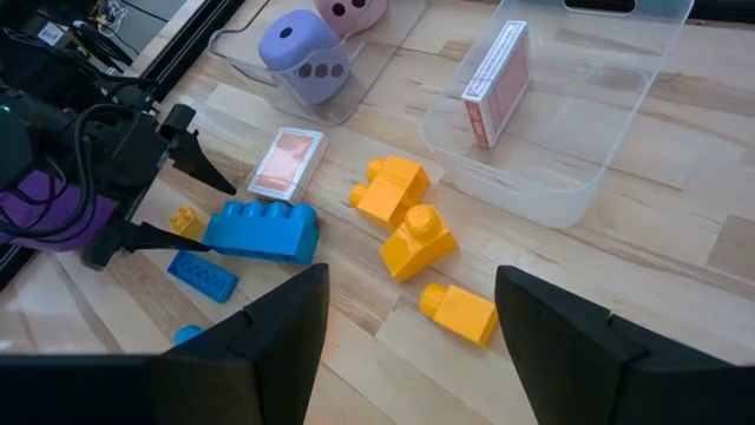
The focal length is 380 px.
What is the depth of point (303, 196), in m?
0.435
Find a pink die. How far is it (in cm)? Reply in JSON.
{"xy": [355, 21], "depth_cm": 50.0}
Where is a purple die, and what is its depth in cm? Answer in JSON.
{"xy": [302, 53], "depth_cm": 42.5}
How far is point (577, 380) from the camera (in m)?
0.069
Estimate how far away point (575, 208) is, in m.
0.291
